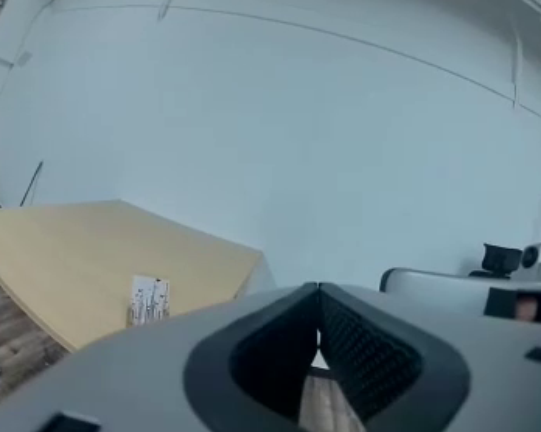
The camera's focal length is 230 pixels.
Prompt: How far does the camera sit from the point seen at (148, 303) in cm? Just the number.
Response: 56.5

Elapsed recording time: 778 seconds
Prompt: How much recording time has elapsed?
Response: 778 seconds

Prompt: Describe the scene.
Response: A tilted wrist or gripper camera view shows a plain, pale wall above a tan tabletop with a small white item with dark markings on it. Grey and black gripper parts fill the bottom of the view, and wood-look flooring shows at the lower left. A dark camera-like device is visible at the right.

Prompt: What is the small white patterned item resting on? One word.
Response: Table

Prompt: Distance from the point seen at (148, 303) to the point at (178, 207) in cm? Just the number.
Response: 91.2

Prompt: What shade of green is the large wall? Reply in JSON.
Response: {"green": false, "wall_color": "pale blue-white"}

